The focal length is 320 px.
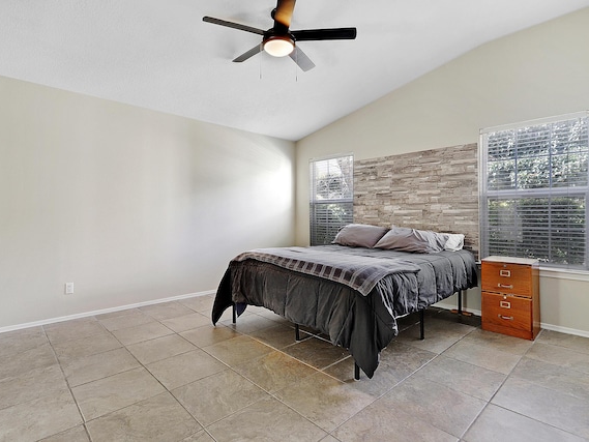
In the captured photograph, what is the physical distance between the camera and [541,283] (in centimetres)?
328

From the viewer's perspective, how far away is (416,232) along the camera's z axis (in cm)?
366

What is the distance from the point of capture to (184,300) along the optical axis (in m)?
4.21

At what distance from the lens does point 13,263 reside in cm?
304

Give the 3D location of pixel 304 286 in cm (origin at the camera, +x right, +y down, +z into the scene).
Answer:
(8, 54, 261)

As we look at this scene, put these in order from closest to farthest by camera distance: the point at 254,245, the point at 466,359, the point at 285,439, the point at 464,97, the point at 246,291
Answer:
the point at 285,439, the point at 466,359, the point at 246,291, the point at 464,97, the point at 254,245

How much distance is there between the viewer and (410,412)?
6.12 ft

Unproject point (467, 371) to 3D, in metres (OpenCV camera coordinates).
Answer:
(1.27, 1.10, 2.37)

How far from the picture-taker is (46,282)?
3229 millimetres

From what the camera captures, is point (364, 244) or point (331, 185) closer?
point (364, 244)

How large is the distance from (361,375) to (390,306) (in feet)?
1.76

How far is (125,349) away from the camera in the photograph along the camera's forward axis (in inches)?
105

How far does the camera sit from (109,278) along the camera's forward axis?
144 inches

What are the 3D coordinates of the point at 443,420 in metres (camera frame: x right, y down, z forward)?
(0.83, 1.11, 1.79)

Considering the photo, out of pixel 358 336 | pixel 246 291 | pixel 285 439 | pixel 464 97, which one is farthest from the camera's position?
pixel 464 97

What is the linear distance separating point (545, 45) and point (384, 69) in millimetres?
1538

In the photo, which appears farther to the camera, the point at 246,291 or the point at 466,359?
the point at 246,291

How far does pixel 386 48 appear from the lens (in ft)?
11.3

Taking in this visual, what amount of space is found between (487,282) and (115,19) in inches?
161

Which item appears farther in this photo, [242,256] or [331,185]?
[331,185]

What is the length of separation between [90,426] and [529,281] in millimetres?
3520

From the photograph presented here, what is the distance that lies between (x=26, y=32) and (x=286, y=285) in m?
3.00

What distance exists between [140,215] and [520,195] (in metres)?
4.34
